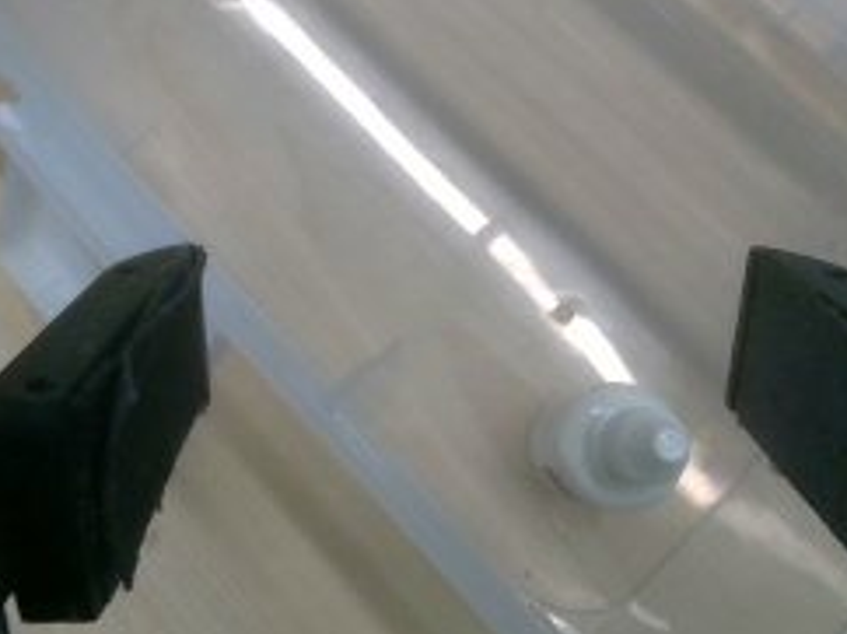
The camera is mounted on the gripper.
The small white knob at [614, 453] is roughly 3 cm across.
